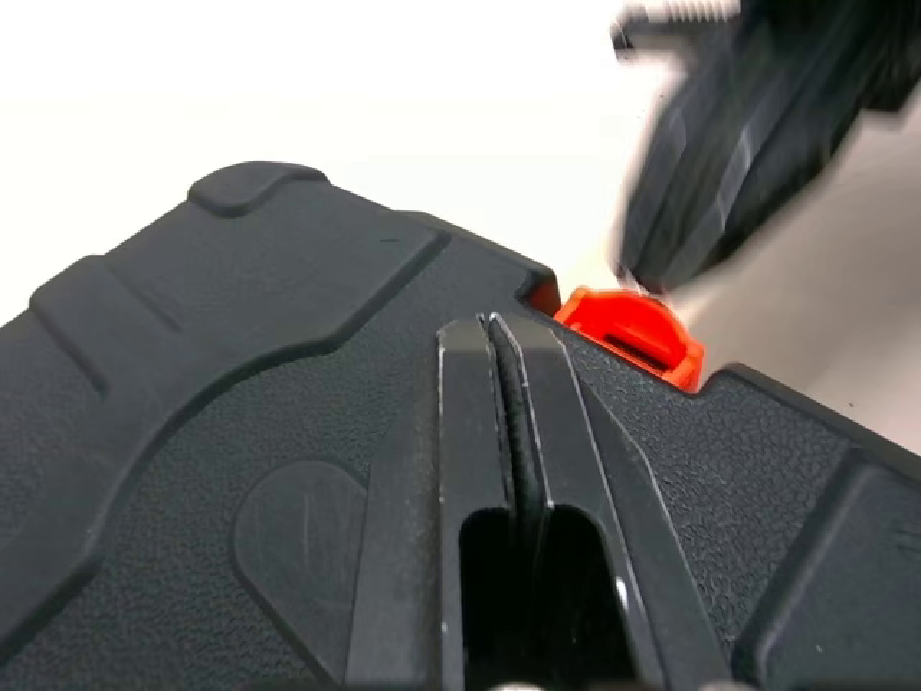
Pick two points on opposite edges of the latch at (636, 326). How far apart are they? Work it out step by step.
Physical span ~ 3.3 cm
Edges: (572, 291), (702, 363)
Span in the image = sqrt((702 - 572)**2 + (363 - 291)**2) = 149 px
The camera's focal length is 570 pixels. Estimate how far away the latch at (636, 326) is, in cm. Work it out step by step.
Depth = focal length * physical span / span in the image = 570 * 3.3 / 149 = 12.6 cm
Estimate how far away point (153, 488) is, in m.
0.11
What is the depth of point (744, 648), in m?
0.08
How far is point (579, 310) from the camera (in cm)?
12.8
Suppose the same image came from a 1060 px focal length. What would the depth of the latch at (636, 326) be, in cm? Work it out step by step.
Depth = focal length * physical span / span in the image = 1060 * 3.3 / 149 = 23.5 cm
